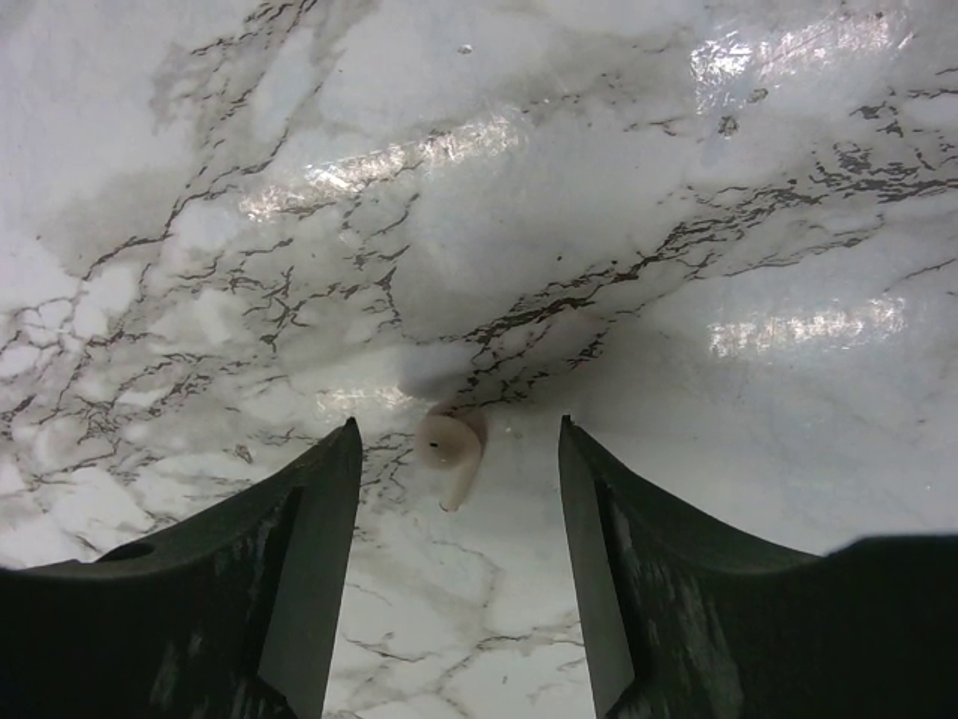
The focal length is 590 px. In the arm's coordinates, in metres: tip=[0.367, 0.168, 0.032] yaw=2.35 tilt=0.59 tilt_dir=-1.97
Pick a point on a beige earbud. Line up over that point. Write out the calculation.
Beige earbud: pixel (446, 442)
Going straight down, the gripper lands at: (475, 414)
Error right in the picture ≈ -0.008 m
Error up in the picture ≈ -0.010 m
Picture right, in the arm's axes = (cos(yaw), sin(yaw)) = (cos(2.35), sin(2.35)) = (-0.703, 0.711)
Picture up, in the arm's axes = (-sin(yaw), cos(yaw)) = (-0.711, -0.703)
Move = error right * picture right + error up * picture up = -0.008 * (-0.703, 0.711) + (-0.010) * (-0.711, -0.703) = (0.013, 0.001) m
Goal = tip + move = (0.367, 0.168) + (0.013, 0.001) = (0.380, 0.169) m
Length of the move = sqrt(0.013^2 + 0.001^2) = 0.013 m
Already lined up (within 0.02 m)? 0.013 < 0.02, so yes
